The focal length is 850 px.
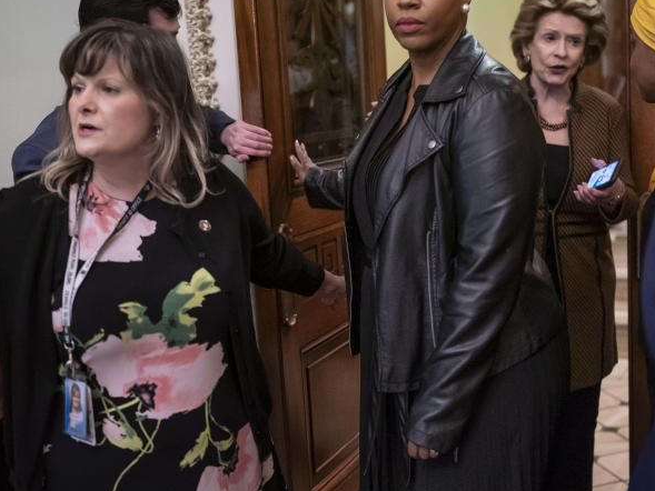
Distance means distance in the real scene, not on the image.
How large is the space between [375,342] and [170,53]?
717 mm

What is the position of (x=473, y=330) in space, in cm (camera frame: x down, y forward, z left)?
(16, 162, -28)

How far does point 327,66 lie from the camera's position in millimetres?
2622

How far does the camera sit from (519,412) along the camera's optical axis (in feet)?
5.60

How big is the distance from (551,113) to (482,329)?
1147 mm

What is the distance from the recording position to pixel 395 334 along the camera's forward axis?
1.70 m

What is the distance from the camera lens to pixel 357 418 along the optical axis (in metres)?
2.88

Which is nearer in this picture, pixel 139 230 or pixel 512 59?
pixel 139 230

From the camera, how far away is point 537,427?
1.72 meters

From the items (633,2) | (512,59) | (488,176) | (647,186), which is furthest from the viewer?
(512,59)

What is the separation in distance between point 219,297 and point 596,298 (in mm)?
1295

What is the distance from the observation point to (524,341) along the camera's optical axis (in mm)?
1700

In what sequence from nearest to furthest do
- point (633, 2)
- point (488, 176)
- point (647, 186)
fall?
point (488, 176)
point (633, 2)
point (647, 186)

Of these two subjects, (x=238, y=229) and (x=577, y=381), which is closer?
(x=238, y=229)

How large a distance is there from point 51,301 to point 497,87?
37.7 inches

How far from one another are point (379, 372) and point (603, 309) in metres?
1.07

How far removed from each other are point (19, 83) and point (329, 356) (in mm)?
1620

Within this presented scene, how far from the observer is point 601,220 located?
2484mm

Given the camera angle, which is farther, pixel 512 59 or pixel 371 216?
pixel 512 59

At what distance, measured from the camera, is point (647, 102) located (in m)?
2.20

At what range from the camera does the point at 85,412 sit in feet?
5.35

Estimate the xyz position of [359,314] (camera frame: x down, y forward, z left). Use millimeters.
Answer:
(157, 1932, -74)

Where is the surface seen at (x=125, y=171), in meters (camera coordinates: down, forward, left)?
(-0.14, 1.69, 0.39)
